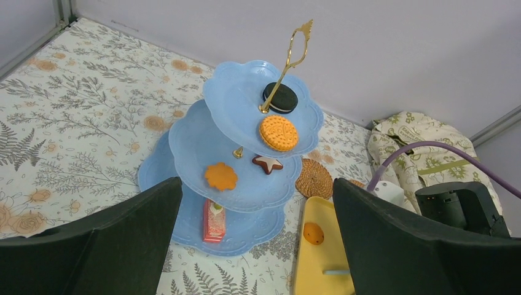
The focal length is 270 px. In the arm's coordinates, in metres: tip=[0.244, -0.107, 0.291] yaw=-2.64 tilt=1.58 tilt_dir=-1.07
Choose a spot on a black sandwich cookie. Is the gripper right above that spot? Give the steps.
Black sandwich cookie: at (284, 101)
Going straight down, the gripper lands at: (179, 292)
Gap right in the picture ≈ 0.063 m
Gap up in the picture ≈ 0.184 m
Picture right, in the arm's axes = (cos(yaw), sin(yaw)) = (cos(-2.64), sin(-2.64)) = (-0.877, -0.481)
Picture up, in the arm's axes = (-sin(yaw), cos(yaw)) = (0.481, -0.877)
Move = gap right × picture right + gap up × picture up = 0.063 × (-0.877, -0.481) + 0.184 × (0.481, -0.877) = (0.033, -0.192) m
New position = tip + move = (0.244, -0.107) + (0.033, -0.192) = (0.277, -0.299) m
Length of the move = √(0.033² + (-0.192)²) = 0.195 m
Lined up (within 0.02 m)? 0.195 ≥ 0.02, so no
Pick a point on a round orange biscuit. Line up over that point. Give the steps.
Round orange biscuit: at (277, 130)
Going straight down, the gripper lands at: (179, 292)
Gap right in the picture ≈ 0.052 m
Gap up in the picture ≈ 0.131 m
Picture right, in the arm's axes = (cos(yaw), sin(yaw)) = (cos(-2.64), sin(-2.64)) = (-0.877, -0.481)
Picture up, in the arm's axes = (-sin(yaw), cos(yaw)) = (0.481, -0.877)
Move = gap right × picture right + gap up × picture up = 0.052 × (-0.877, -0.481) + 0.131 × (0.481, -0.877) = (0.017, -0.140) m
New position = tip + move = (0.244, -0.107) + (0.017, -0.140) = (0.261, -0.247) m
Length of the move = √(0.017² + (-0.140)²) = 0.141 m
Already lined up (within 0.02 m)? 0.141 ≥ 0.02, so no
